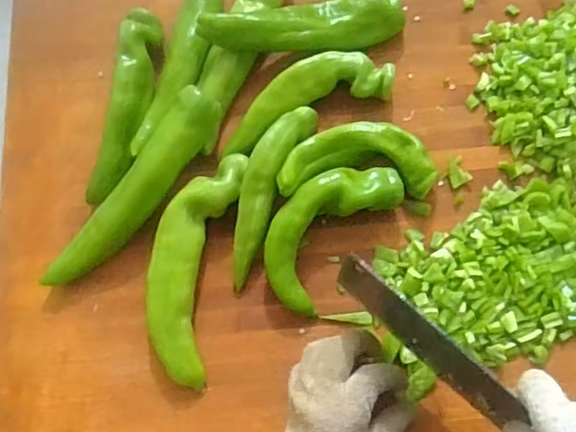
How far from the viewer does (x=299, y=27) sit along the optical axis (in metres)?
0.520

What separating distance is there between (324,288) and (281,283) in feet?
0.151

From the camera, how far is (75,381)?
504mm

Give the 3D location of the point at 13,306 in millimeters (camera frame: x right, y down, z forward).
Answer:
(-239, 80, 515)

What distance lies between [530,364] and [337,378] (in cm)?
17.5

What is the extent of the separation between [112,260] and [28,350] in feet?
0.341

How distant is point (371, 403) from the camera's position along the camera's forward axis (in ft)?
1.341

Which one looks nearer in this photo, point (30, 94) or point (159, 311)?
point (159, 311)

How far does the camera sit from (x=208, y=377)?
490 mm

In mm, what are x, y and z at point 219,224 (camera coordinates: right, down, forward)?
(-61, 8, 519)

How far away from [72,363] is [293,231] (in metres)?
0.226

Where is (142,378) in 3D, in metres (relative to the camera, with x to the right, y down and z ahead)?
(-0.125, 0.139, 0.498)

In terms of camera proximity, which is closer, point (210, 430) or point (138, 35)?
point (210, 430)

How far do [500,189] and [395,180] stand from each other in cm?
10.2

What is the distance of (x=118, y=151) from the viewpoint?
0.524m

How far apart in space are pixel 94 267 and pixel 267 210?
162mm

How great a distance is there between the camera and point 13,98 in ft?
1.884

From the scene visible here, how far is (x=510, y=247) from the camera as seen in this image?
480 mm

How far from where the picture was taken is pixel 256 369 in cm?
48.9

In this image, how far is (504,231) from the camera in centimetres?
48.9

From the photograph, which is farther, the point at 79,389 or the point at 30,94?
the point at 30,94
